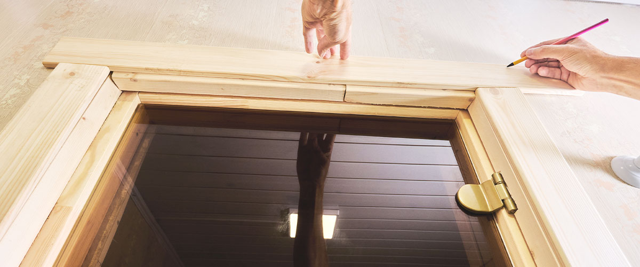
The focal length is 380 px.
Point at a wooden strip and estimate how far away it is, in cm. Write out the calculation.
Location: (288, 64)
Edge pixels: (50, 52), (569, 87)
Apparent size = sqrt((569 - 50)^2 + (87 - 52)^2) = 520 px
Actual size ≈ 84.0 cm
Distance from the camera = focal length * actual size / apparent size = 380 * 84.0 / 520 = 61.4 cm
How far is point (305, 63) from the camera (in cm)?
61.7
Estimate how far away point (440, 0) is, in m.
0.879
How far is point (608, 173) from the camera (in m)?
0.545
